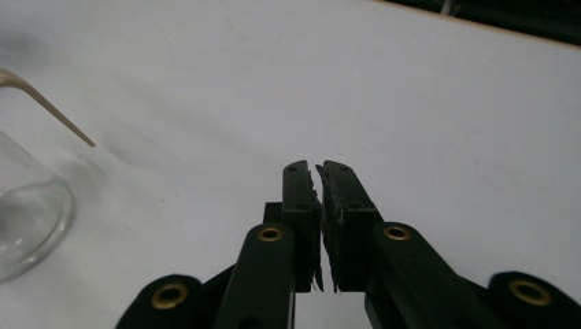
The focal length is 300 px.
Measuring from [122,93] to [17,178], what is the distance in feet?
0.344

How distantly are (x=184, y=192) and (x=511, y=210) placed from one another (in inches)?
8.43

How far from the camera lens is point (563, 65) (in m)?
0.265

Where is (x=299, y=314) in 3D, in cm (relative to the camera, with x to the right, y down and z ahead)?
(0.5, 8.0, 15.8)

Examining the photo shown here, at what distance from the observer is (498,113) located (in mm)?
234

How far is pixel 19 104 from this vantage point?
275 millimetres

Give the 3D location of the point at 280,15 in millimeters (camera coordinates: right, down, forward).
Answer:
(-11, -170, 340)

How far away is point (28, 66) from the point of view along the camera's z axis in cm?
30.9

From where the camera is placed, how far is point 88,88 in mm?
283

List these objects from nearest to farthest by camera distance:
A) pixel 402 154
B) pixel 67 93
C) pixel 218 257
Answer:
pixel 218 257 < pixel 402 154 < pixel 67 93

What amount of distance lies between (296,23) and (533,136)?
24.4 centimetres

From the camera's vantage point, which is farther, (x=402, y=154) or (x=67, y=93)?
(x=67, y=93)

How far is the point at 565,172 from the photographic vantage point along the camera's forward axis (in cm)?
20.0

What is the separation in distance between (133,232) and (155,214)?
0.055 feet

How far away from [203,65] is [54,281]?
21.2 cm

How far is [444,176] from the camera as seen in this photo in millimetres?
203

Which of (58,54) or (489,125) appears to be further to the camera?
(58,54)

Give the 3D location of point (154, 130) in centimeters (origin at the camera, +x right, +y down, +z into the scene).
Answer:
(-11.2, -2.7, 24.4)

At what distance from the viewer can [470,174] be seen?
0.663ft

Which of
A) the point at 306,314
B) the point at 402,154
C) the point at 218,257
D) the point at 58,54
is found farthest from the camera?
the point at 58,54

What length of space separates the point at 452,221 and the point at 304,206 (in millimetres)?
145

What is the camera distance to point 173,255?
0.181m

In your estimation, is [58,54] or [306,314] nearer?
[306,314]
